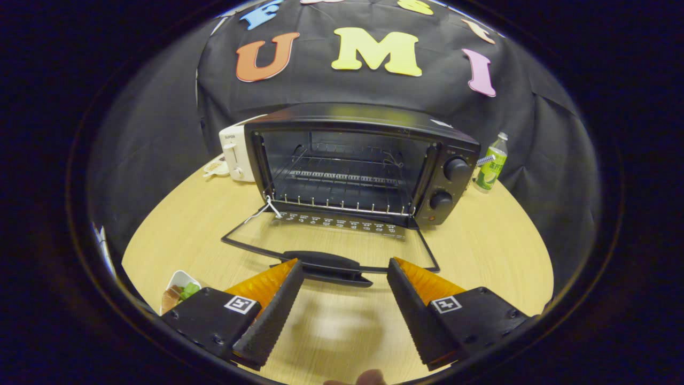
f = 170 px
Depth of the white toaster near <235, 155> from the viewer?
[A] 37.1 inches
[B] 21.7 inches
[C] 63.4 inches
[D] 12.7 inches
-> D
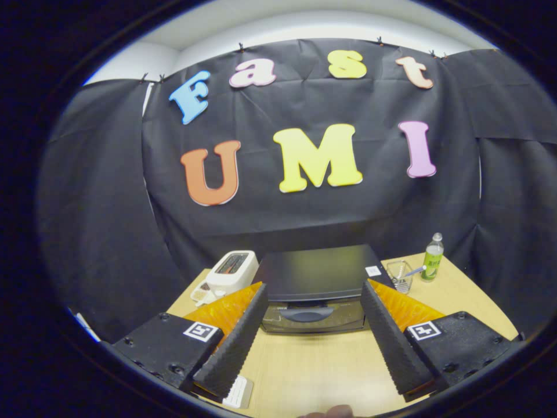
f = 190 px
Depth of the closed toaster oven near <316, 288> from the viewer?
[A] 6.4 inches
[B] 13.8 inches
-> B
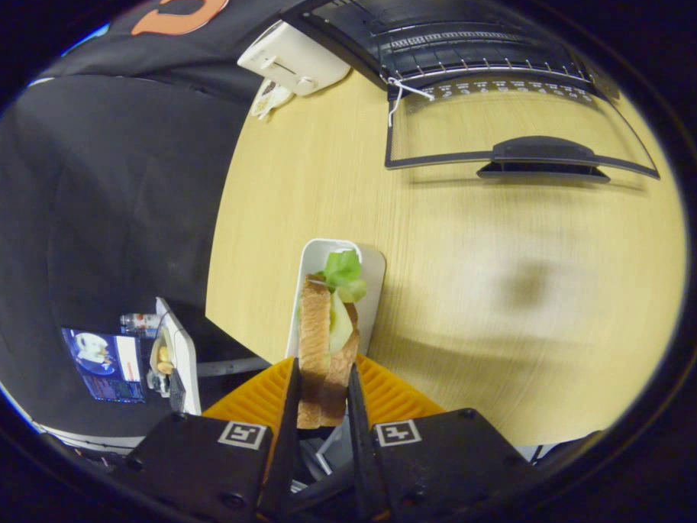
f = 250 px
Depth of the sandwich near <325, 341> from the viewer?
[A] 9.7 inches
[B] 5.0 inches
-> B
